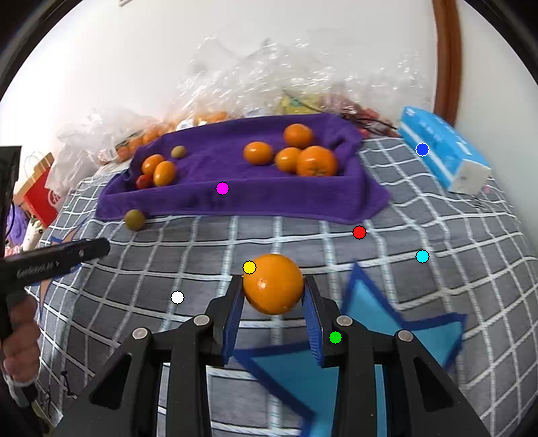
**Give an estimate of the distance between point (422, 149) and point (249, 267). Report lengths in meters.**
0.296m

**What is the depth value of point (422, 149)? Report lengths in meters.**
0.231m

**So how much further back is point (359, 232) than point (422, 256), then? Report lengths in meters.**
0.035m

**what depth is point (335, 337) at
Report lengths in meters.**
0.072m

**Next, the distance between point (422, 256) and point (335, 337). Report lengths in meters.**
0.119m

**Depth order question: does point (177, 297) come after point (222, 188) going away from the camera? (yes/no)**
no

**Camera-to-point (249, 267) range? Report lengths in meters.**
0.113m

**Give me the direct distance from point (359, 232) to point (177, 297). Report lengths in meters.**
0.165m

